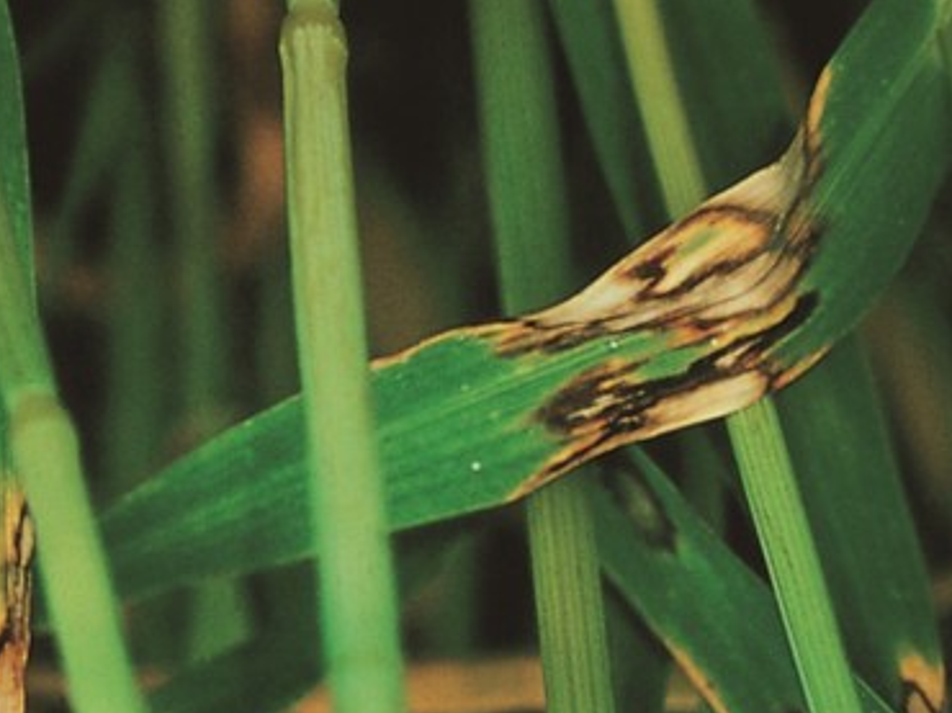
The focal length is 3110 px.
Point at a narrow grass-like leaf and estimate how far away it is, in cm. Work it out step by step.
Pixel: (605, 333)
Endpoints: (127, 588), (945, 132)
Span in pixels = sqrt((945 - 127)^2 + (588 - 132)^2) = 937 px
True span: about 6.0 cm
Distance from the camera = focal length * true span / span in pixels = 3110 * 6.0 / 937 = 19.9 cm
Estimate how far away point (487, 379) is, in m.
0.197
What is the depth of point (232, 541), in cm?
20.7
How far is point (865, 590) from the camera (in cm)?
21.2
